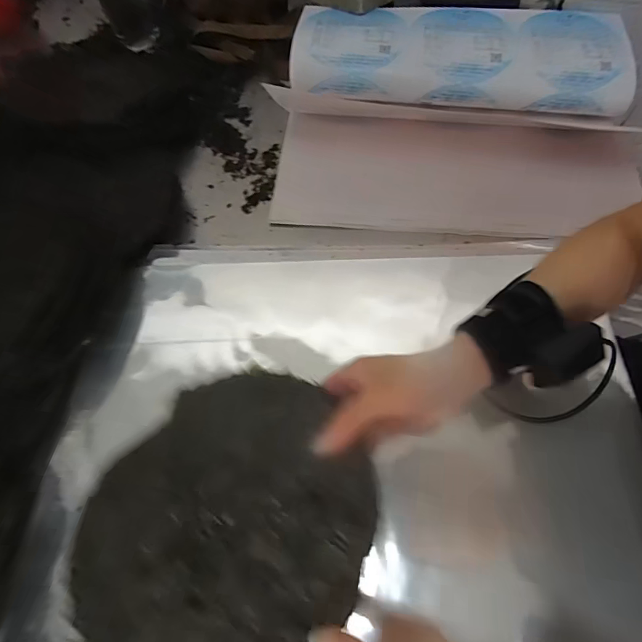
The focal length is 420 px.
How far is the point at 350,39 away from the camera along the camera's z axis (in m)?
0.542

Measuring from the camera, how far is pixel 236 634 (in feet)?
0.949

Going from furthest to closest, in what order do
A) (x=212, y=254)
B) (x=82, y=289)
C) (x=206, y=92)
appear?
(x=206, y=92), (x=212, y=254), (x=82, y=289)

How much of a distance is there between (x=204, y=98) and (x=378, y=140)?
0.264m

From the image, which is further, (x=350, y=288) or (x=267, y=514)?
(x=350, y=288)

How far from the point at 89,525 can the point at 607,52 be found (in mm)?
780

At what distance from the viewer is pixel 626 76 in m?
0.491

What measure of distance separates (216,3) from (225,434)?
2.192 ft

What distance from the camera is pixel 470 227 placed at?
49.6 centimetres

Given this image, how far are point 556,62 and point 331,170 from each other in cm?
35.5

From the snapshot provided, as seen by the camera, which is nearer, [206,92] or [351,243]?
[351,243]

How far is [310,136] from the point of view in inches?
22.21

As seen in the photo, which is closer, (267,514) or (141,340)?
(267,514)

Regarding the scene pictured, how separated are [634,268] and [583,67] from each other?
378 millimetres

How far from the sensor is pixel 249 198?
1.771 feet

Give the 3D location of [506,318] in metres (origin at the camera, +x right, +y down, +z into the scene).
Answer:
(0.156, -0.004, 0.329)

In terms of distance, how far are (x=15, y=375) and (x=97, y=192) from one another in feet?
0.697

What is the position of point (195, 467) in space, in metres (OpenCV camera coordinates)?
(-0.084, 0.100, 0.331)

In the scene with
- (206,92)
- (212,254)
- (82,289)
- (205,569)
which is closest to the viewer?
(205,569)

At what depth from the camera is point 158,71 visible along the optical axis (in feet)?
1.962

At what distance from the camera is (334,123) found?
564 mm

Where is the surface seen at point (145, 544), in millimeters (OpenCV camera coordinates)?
(-107, 138, 309)

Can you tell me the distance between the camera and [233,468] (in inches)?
12.96
